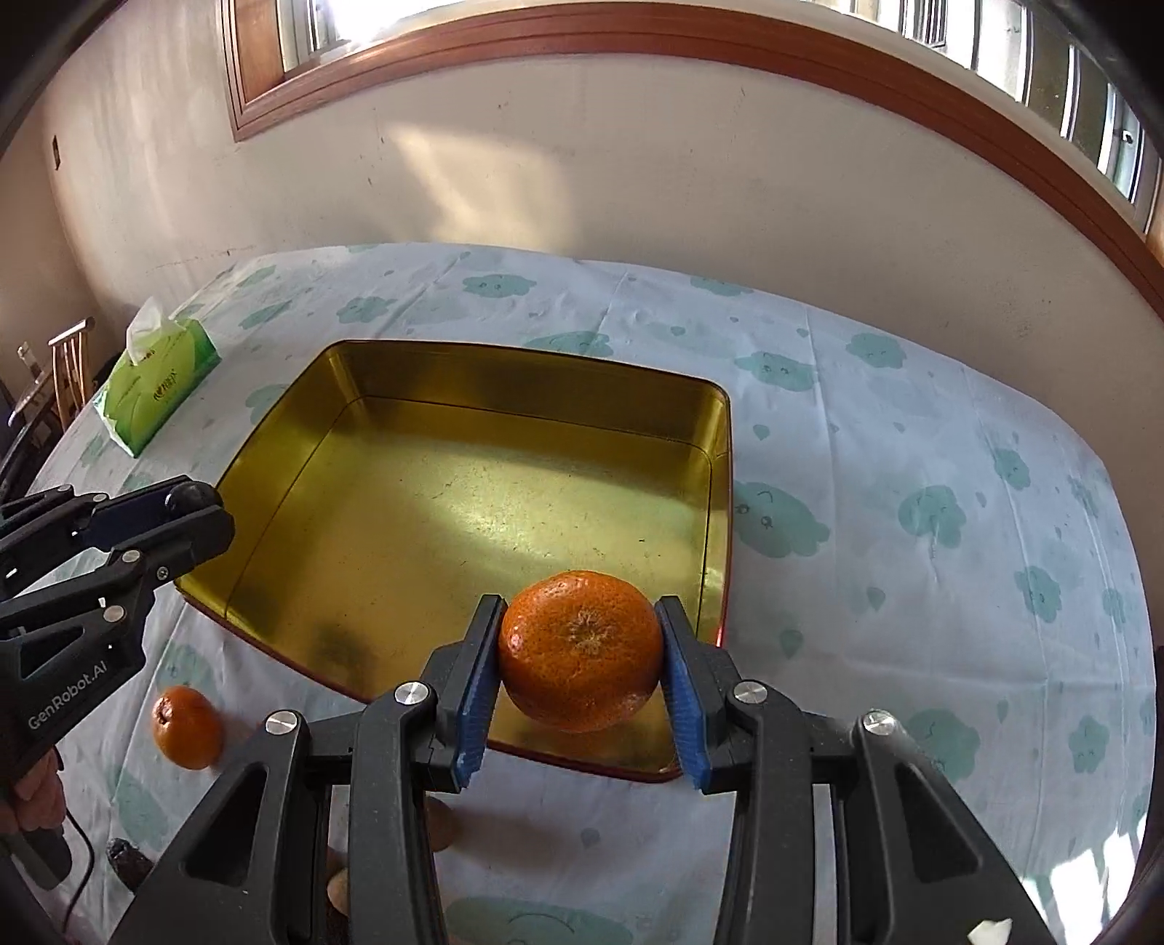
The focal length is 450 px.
I'm curious how wide the orange at (580, 644) is. Answer in metres. Answer: 0.038 meters
Distance of the orange at (580, 644) from the lens in metres? Answer: 0.094 meters
